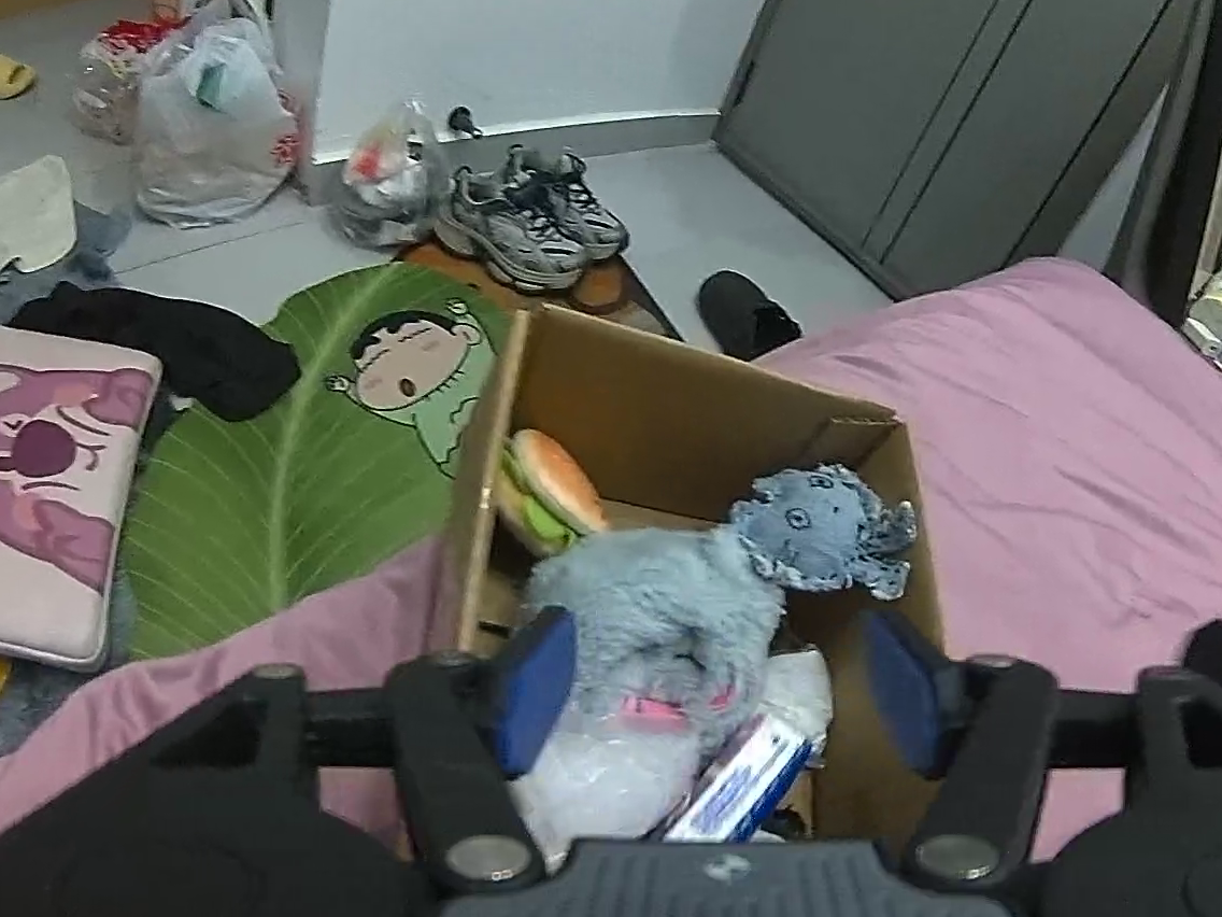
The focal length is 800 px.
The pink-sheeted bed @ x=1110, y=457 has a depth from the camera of 20 inches.
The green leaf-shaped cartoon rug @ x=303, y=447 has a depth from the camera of 33 inches.
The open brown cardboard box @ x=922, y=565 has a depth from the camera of 11 inches.
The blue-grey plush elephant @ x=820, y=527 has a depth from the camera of 11 inches.
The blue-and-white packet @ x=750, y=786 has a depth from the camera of 9 inches.
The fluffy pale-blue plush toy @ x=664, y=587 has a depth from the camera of 10 inches.
